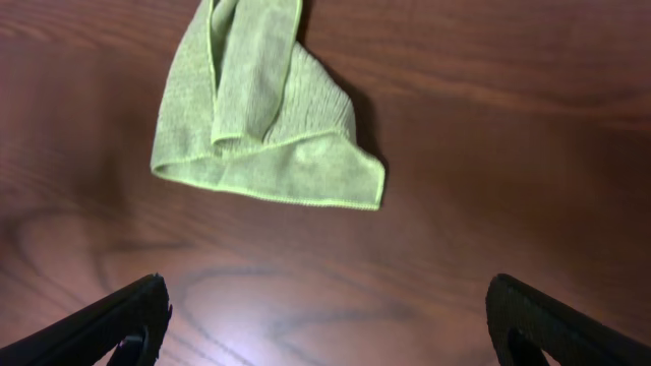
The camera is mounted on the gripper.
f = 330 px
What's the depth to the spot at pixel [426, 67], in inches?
about 11.8 inches
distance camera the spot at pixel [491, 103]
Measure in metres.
about 0.279 metres
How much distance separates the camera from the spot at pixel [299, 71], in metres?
about 0.305 metres
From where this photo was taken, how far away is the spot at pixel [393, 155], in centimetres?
about 28.3 centimetres
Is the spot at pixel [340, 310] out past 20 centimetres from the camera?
yes
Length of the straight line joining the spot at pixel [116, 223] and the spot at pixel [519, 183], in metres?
about 0.362 metres
